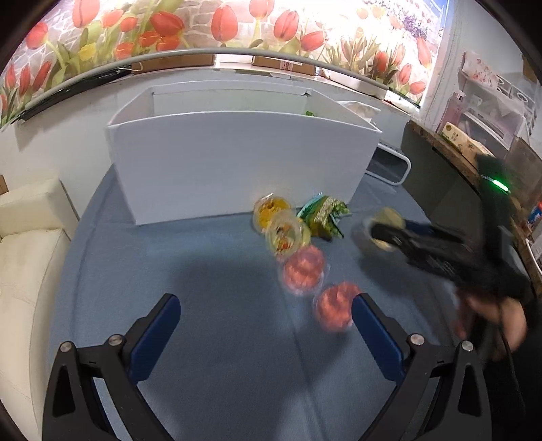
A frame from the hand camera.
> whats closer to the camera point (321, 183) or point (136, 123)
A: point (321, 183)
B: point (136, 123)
B: point (136, 123)
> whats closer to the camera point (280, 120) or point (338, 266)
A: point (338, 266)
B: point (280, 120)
B: point (280, 120)
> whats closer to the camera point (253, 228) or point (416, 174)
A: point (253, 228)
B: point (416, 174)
A: point (253, 228)
